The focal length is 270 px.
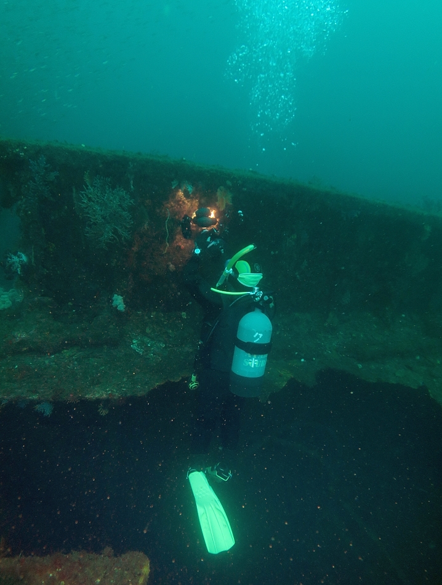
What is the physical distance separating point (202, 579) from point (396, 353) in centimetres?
552

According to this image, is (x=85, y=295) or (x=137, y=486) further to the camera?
(x=85, y=295)

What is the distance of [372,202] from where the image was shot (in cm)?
593

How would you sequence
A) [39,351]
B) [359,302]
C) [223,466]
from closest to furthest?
[223,466] → [39,351] → [359,302]

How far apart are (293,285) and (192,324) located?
2.39 m

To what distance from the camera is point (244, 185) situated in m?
5.14

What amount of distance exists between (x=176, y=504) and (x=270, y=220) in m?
4.86

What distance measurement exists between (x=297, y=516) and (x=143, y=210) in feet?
17.2

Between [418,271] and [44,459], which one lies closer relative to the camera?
[44,459]

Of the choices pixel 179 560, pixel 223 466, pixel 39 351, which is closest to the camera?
pixel 179 560

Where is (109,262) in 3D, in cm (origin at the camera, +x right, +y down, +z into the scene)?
(-209, -57, 512)

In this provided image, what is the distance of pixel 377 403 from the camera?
5.01 metres

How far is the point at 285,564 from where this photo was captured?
317 centimetres

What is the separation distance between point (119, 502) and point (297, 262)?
5045 mm

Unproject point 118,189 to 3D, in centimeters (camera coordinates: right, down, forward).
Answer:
(-180, -181, 480)

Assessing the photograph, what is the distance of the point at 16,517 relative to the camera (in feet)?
9.86

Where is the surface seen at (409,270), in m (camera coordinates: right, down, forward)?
(4.50, -0.52, 6.53)

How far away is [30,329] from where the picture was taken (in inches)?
185

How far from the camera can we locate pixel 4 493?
10.2ft

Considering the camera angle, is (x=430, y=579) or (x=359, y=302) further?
(x=359, y=302)

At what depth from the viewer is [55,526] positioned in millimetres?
3012

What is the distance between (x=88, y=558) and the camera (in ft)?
9.53

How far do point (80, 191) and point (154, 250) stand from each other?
62.3 inches
